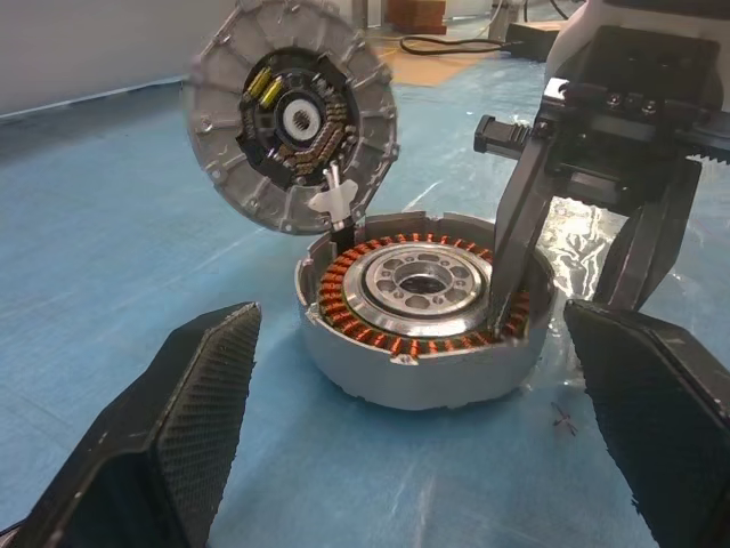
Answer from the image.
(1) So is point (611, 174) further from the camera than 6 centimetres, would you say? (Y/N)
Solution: Y
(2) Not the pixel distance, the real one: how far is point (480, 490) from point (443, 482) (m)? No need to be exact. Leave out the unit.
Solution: 0.01
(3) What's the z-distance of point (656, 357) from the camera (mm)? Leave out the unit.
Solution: 70
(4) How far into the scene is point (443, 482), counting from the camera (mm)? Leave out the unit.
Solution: 136
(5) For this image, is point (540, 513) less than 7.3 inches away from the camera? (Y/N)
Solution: Y
